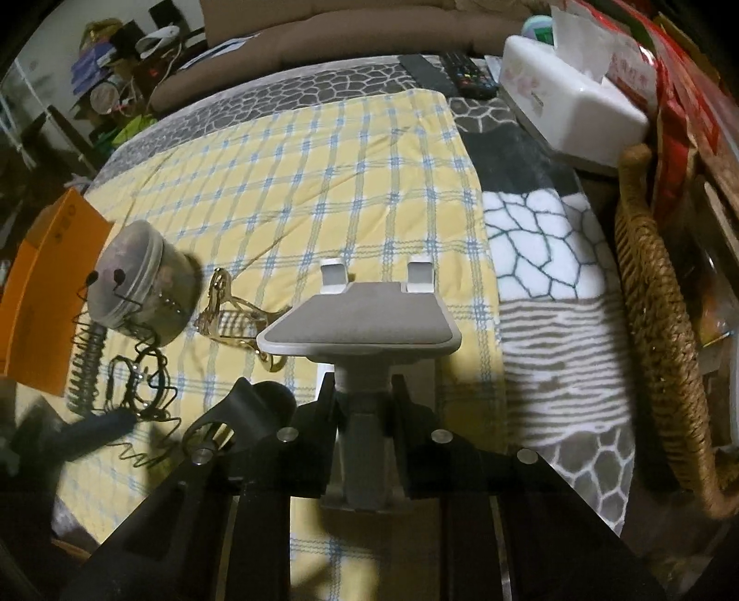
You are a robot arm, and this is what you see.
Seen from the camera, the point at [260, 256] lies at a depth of 20.3 cm.
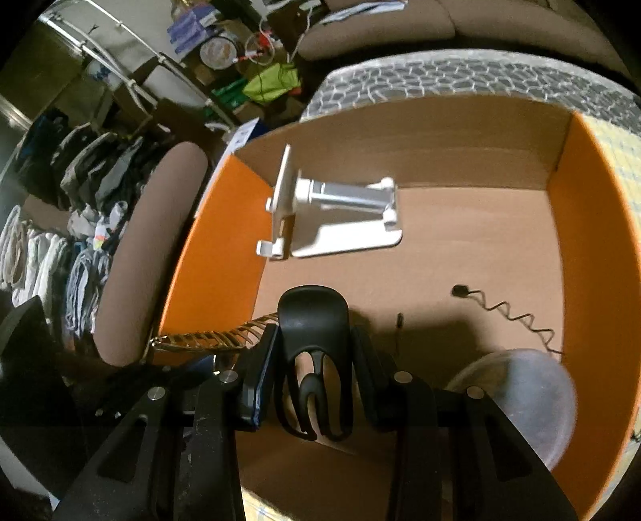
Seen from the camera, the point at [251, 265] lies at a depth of 24.5 cm.
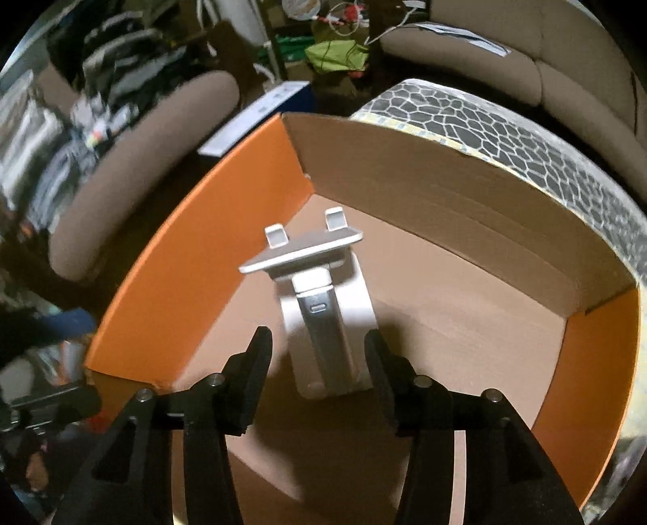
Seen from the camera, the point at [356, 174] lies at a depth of 17.6 cm.
